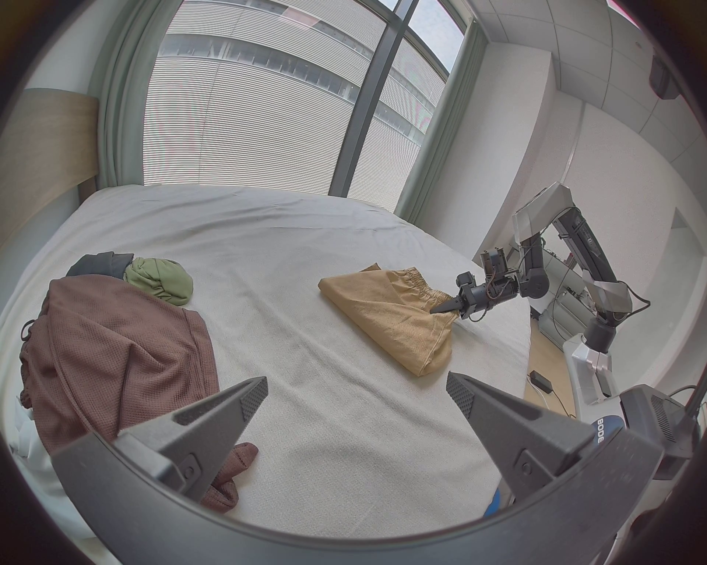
Input: How far do you reckon the surface at (282, 308) is from the surface at (217, 313)? Answer in a sentence.
Output: distance from the surface at (282, 308) to the surface at (217, 313) is roughly 10.6 centimeters
Input: How far do you reckon the surface at (468, 163) is from the surface at (203, 300)? Answer in a sentence.
Output: distance from the surface at (468, 163) to the surface at (203, 300) is roughly 237.5 centimeters
Input: How far do you reckon the surface at (442, 378) is from the surface at (342, 286)? Answer in a sentence.
Output: distance from the surface at (442, 378) to the surface at (342, 286) is roughly 24.5 centimeters
Input: From where the camera sits, does the surface at (442, 378) lie nearer than the surface at (230, 215)?
Output: yes
Input: Quick one: the surface at (468, 163) or the surface at (217, 313), which is farther out from the camera? Answer in a sentence.
Output: Of the surface at (217, 313) and the surface at (468, 163), the one farther from the camera is the surface at (468, 163).
